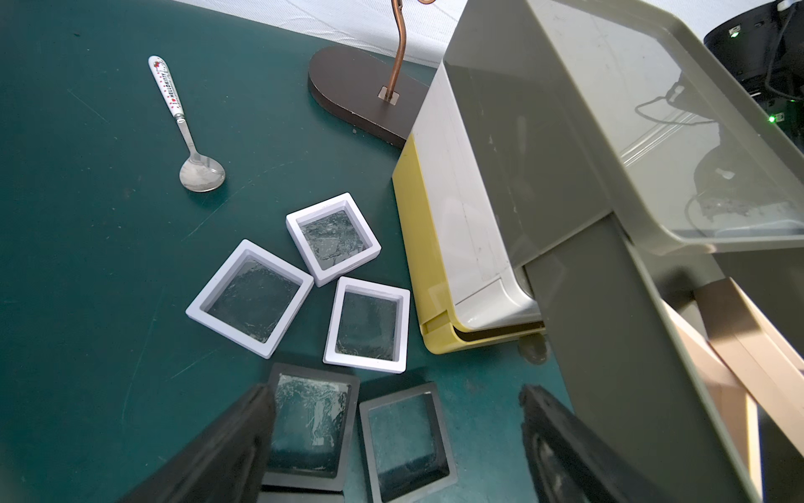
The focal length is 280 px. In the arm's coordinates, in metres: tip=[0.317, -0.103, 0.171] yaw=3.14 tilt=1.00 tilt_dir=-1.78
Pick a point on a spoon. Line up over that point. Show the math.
Spoon: pixel (177, 114)
Going straight down, the gripper lands at: (340, 407)
Gap right in the image ≈ -0.185 m
Gap up in the image ≈ 0.241 m
Image right, in the arm's axes = (cos(yaw), sin(yaw)) = (cos(3.14), sin(3.14)) = (-1.000, 0.002)
Image up, in the arm's axes = (-sin(yaw), cos(yaw)) = (-0.002, -1.000)
Move = gap right × image right + gap up × image up = -0.185 × (-1.000, 0.002) + 0.241 × (-0.002, -1.000) = (0.185, -0.241) m
Goal = tip + move = (0.317, -0.103) + (0.185, -0.241) = (0.502, -0.344) m
Length of the move = √(0.185² + (-0.241)²) = 0.304 m
Lined up before the move (within 0.02 m)? 0.304 ≥ 0.02, so no
